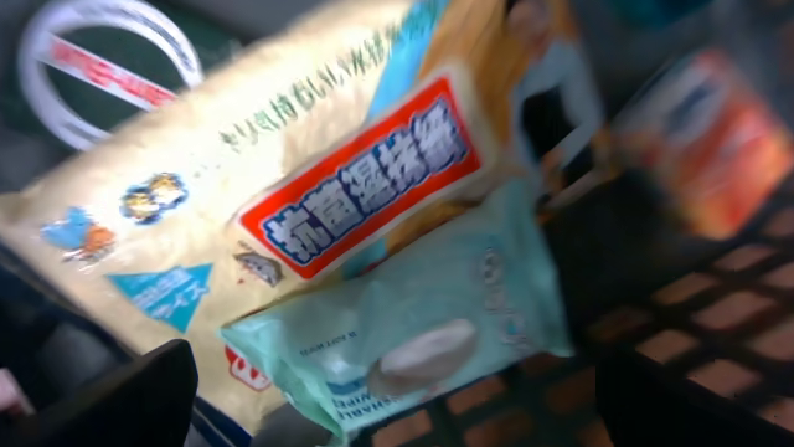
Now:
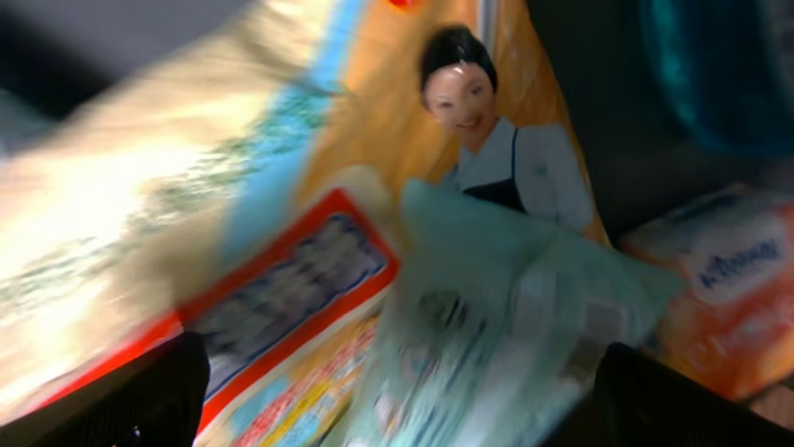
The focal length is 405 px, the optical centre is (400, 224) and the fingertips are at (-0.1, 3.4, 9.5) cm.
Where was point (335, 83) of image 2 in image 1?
out of view
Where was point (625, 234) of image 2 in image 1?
[618, 108]
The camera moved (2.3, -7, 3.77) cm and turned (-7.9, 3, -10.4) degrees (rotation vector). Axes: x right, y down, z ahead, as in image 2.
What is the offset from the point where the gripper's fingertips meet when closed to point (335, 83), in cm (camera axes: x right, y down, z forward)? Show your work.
Match in image 1: out of view, so can't triangulate
Depth by eye ≈ 8.6 cm
Right of the camera = (x - centre x) · depth / focal length = (335 - 400) · 8.6 / 405 = -1.4 cm
Down from the camera = (y - centre y) · depth / focal length = (83 - 224) · 8.6 / 405 = -3.0 cm
Offset = (right, down, depth) - fingertips = (-1.4, -3.0, 8.6) - (-0.1, 3.4, 9.5) = (-1.3, -6.4, -0.9) cm
If I closed now, would that point be between the fingertips? no
